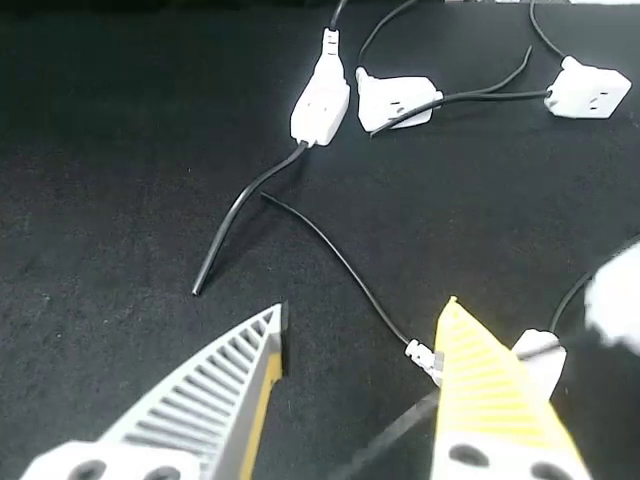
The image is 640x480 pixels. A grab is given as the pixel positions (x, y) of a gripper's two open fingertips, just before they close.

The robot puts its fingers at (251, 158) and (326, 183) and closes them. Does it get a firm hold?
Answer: Yes

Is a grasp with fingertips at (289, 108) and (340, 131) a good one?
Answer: Yes

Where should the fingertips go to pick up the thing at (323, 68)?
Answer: [[257, 170], [300, 187]]

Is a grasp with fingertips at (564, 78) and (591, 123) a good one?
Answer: Yes

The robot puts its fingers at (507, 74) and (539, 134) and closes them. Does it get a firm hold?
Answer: No

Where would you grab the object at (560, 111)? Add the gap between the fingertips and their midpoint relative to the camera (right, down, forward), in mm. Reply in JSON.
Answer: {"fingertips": [[547, 73], [600, 131]], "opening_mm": 63, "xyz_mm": [187, -95, 324]}

